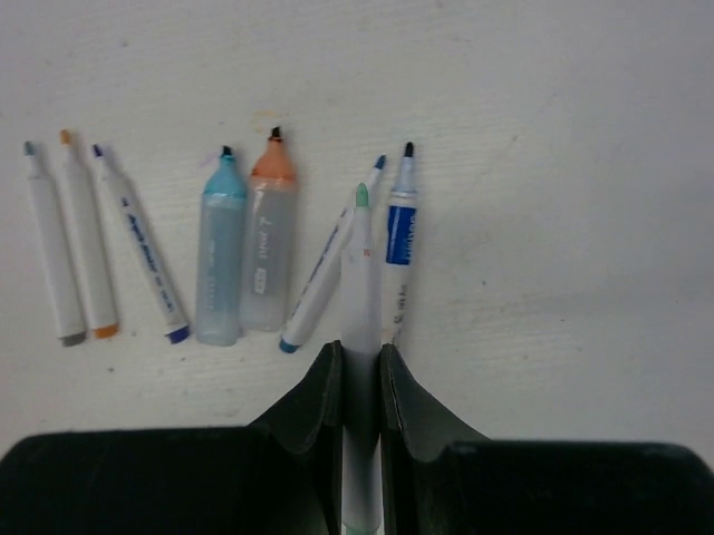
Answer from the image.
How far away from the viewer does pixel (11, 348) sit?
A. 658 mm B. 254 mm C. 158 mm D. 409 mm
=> B
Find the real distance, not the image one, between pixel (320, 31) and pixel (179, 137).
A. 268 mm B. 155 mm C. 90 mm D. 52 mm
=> C
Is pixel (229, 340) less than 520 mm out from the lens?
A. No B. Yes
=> B
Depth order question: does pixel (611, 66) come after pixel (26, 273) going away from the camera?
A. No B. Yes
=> A
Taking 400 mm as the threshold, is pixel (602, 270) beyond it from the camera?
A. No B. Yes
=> A
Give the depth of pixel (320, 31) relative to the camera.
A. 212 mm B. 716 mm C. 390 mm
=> A
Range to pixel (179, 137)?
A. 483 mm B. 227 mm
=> B
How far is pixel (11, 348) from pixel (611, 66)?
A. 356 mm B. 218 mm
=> A
